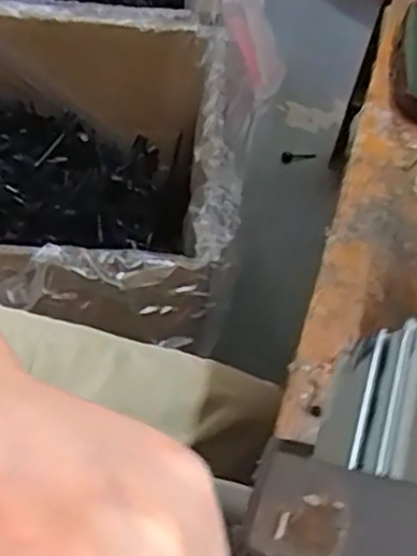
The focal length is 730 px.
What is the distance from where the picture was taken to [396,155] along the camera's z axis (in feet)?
1.045

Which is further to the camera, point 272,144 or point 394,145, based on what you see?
point 272,144

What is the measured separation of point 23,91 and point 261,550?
77.7 cm

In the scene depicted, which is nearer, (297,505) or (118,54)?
(297,505)

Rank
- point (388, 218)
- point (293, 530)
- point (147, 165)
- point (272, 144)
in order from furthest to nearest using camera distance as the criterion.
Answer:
point (272, 144), point (147, 165), point (388, 218), point (293, 530)

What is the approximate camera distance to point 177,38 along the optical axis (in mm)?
759

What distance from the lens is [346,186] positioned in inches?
12.09

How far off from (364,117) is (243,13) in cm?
75.2

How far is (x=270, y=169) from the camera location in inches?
50.24

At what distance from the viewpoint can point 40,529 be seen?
0.353 ft

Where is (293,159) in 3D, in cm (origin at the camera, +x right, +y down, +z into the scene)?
(14.6, -20.4, 126.0)

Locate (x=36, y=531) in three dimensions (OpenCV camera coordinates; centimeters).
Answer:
(-2.5, 3.7, 10.7)

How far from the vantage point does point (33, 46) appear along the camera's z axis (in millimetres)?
768

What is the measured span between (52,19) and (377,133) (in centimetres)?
53.3

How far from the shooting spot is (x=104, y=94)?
0.820m

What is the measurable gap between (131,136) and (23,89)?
5.33 inches

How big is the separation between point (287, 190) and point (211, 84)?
568 millimetres

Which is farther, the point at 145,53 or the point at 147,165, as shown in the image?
the point at 147,165

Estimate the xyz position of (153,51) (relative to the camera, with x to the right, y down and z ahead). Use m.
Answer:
(-0.059, -0.241, 0.769)

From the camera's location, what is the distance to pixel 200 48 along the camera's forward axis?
76.0 cm

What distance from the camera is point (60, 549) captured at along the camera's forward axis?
0.105 meters

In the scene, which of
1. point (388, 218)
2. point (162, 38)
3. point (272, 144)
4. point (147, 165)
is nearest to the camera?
point (388, 218)
